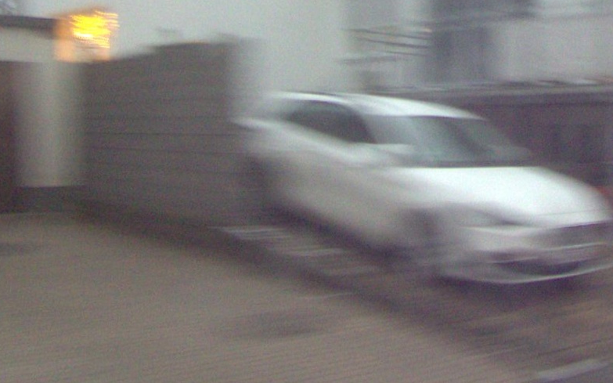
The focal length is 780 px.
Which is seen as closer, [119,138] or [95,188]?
[119,138]

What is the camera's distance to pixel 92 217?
11.7 m

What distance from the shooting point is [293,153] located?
8.45 m

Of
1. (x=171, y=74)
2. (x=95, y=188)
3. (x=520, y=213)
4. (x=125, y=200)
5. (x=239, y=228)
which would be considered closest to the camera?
(x=520, y=213)

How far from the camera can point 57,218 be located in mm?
11608

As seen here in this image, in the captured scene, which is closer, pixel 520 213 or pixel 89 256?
pixel 520 213

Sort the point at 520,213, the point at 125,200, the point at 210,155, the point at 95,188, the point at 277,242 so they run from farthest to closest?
the point at 95,188 → the point at 125,200 → the point at 210,155 → the point at 277,242 → the point at 520,213

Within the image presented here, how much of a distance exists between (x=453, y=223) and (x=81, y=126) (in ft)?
25.1

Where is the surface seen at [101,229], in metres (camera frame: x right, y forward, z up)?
(-2.53, 10.67, -0.45)

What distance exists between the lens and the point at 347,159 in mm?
7642

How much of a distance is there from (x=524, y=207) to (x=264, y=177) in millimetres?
3508

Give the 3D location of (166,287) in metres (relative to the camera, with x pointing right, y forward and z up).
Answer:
(-1.18, 7.22, -0.80)

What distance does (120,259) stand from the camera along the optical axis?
28.1 ft

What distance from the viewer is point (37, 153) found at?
493 inches

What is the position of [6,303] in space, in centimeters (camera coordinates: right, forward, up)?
(-232, 683, -85)

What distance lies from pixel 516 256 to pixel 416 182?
44.6 inches

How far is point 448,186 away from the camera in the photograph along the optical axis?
6514 millimetres

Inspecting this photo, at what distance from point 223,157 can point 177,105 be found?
1.22 metres

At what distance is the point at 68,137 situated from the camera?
12.6 metres

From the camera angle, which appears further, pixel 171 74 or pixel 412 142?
pixel 171 74

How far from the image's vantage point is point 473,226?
6.27 m

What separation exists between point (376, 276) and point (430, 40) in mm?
5377

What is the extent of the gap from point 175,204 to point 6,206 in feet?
11.9
